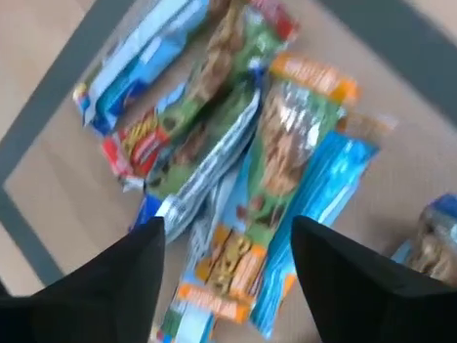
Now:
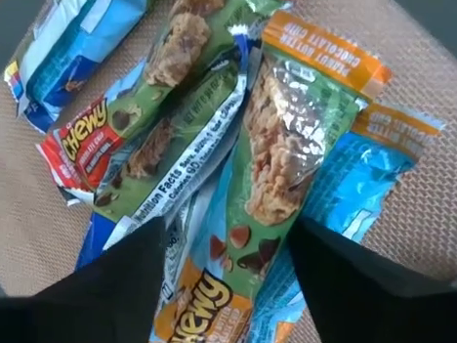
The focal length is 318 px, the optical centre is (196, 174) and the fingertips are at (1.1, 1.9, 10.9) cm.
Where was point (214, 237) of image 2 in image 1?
[238, 205]
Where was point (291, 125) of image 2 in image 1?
[291, 127]
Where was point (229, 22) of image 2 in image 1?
[247, 57]
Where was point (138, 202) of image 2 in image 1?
[181, 183]
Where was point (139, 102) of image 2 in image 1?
[183, 111]
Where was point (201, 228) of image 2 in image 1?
[229, 200]
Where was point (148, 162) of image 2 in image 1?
[190, 153]
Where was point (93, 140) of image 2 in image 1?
[146, 139]
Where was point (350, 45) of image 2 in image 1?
[332, 72]
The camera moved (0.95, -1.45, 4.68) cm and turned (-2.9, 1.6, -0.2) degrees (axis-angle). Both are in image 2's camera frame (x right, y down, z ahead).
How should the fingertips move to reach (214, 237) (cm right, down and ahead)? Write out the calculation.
Match in image 1: (238, 205)
Lens distortion: small
With the camera's turn undone = (238, 205) rotated by (2.9, -1.6, 0.2) degrees = (229, 189)
Shift in y = 189 - 237 = -48 px
Pixels from centre = 189 - 174 = 15 px
Depth = (focal length · move down - pixels from centre · move ahead) / shift = (318 · (-1.45) - 15 · 4.68) / (-48) = (-461.1 - 70.2) / (-48) = -531.3 / (-48) = 11.1 cm
Right of the camera = (x - centre x) · depth / focal length = (214 - 196) · 11.1 / 318 = 0.6 cm
Down from the camera = (y - centre y) · depth / focal length = (237 - 174) · 11.1 / 318 = 2.2 cm
From the fingertips = (right, down, depth) - fingertips = (0.6, 2.2, 11.1) - (1.1, 1.9, 10.9) = (-0.5, 0.3, 0.2) cm
Between the fingers? yes
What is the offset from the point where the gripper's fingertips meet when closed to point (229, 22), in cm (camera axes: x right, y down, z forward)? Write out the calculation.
Match in image 1: (247, 57)
Lens distortion: small
With the camera's turn undone = (247, 57) rotated by (2.9, -1.6, 0.2) degrees = (239, 39)
Shift in y = 39 - 22 = 17 px
Pixels from centre = 39 - 174 = -135 px
Depth = (focal length · move down - pixels from centre · move ahead) / shift = (318 · (-1.45) - (-135) · 4.68) / 17 = (-461.1 - (-631.8)) / 17 = 170.7 / 17 = 10.0 cm
Right of the camera = (x - centre x) · depth / focal length = (229 - 196) · 10.0 / 318 = 1.0 cm
Down from the camera = (y - centre y) · depth / focal length = (22 - 174) · 10.0 / 318 = -4.8 cm
From the fingertips = (right, down, depth) - fingertips = (1.0, -4.8, 10.0) - (1.1, 1.9, 10.9) = (-0.1, -6.7, -0.9) cm
Between the fingers? no
